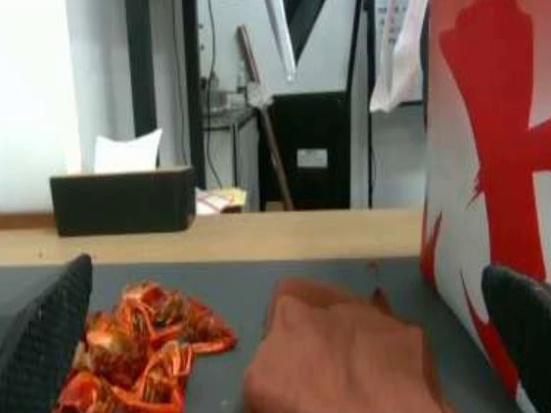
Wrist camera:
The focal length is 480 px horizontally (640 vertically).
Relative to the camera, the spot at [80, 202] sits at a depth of 0.793 metres.
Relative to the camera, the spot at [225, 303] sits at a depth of 0.531 metres.
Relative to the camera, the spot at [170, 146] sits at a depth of 1.325 metres.
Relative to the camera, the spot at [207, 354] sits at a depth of 0.430 metres.
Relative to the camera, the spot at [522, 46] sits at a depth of 0.316 metres.
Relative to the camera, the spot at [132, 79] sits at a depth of 0.987 metres.
